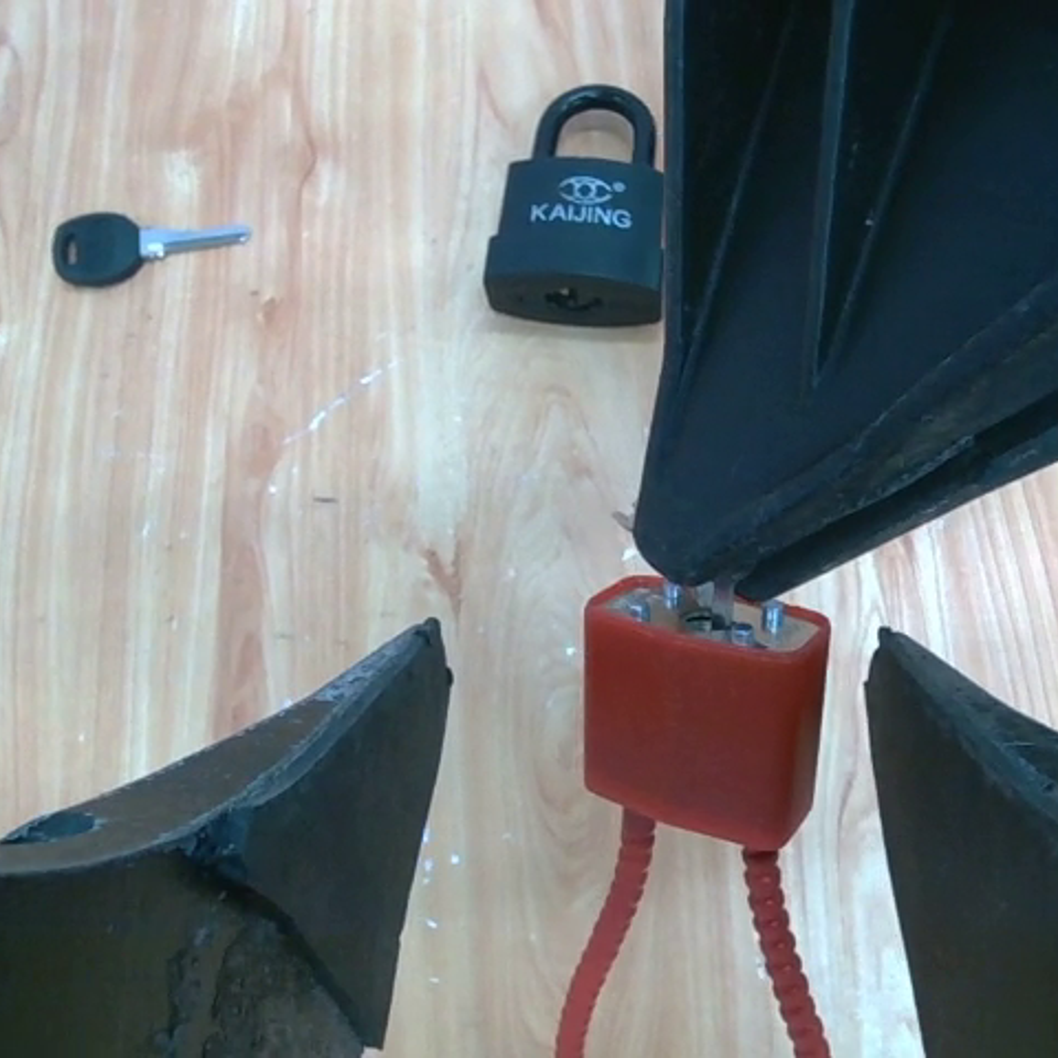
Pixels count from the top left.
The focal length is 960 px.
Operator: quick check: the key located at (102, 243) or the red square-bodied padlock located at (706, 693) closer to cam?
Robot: The red square-bodied padlock
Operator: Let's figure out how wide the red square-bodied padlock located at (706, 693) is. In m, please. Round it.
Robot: Roughly 0.03 m
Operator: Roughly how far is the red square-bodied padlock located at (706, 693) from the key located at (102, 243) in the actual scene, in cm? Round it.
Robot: Roughly 30 cm
